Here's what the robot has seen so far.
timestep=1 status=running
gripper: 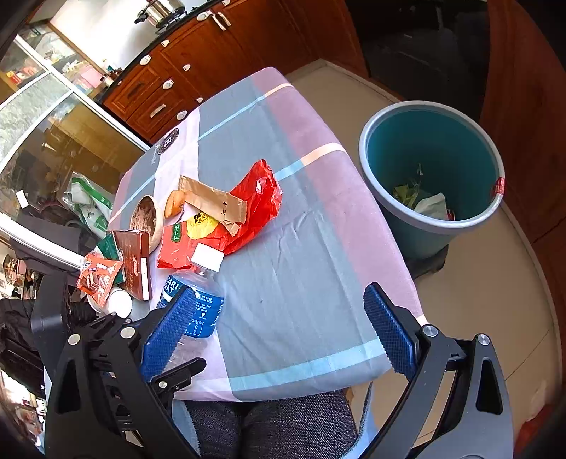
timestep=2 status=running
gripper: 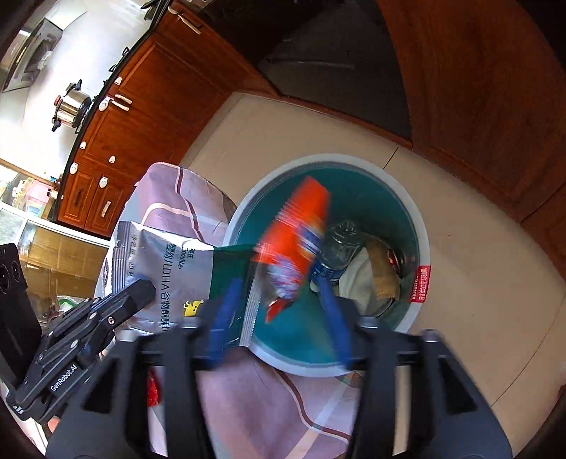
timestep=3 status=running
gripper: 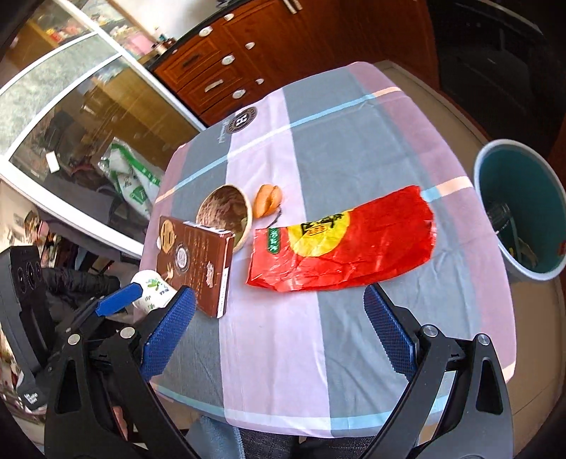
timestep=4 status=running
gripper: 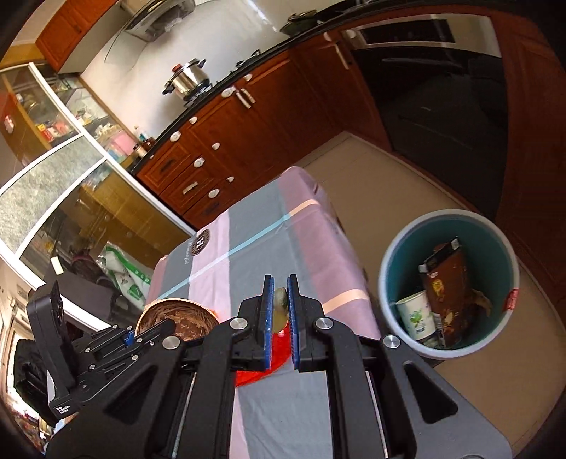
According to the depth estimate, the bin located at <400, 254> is 32.7 cm from the camera.
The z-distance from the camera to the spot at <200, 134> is 113.5 cm.
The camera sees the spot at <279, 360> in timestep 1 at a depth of 17.4 cm.
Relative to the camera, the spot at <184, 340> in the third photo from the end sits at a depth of 6.7 cm.
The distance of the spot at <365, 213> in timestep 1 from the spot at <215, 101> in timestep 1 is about 46.0 cm.
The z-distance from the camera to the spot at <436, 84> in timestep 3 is 64.6 cm.
